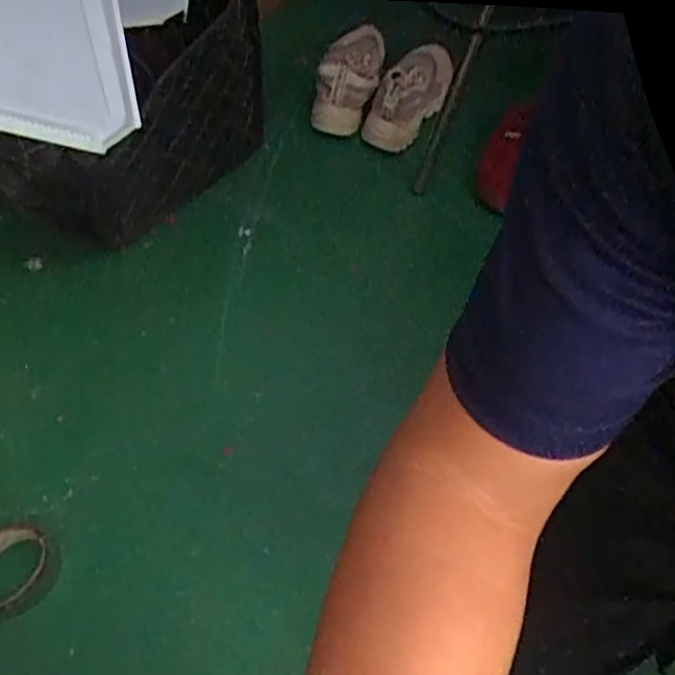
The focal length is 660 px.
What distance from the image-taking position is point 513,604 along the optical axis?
310mm

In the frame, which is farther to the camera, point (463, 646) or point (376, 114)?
point (376, 114)

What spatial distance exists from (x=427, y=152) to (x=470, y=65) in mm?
147

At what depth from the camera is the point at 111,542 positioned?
80.9 cm

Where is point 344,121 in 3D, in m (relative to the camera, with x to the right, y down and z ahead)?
(0.011, -0.353, 1.082)

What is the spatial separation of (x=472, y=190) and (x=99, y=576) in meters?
0.767

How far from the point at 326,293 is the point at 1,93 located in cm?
86.1

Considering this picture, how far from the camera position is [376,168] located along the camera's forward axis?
3.553 ft

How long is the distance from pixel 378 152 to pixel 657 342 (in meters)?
0.887

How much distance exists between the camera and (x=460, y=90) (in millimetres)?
953

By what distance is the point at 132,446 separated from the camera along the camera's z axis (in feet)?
2.743

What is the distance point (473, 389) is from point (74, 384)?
71.3 centimetres

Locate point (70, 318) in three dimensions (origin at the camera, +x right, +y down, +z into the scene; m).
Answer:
(-0.372, -0.027, 0.922)

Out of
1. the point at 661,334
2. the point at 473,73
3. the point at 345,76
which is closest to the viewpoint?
the point at 661,334

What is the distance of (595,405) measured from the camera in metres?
0.276

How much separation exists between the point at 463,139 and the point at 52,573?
81.0 centimetres

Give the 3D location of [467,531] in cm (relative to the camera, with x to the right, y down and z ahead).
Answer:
(5.9, 8.8, 30.2)

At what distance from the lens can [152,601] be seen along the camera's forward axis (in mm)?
761

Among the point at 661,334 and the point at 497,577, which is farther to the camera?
the point at 497,577

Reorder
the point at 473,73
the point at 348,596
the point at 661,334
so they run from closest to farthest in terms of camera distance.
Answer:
the point at 661,334 → the point at 348,596 → the point at 473,73

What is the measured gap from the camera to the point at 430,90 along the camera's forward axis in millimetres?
1150

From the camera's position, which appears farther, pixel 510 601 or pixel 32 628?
pixel 32 628

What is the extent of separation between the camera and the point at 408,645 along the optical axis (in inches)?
10.79
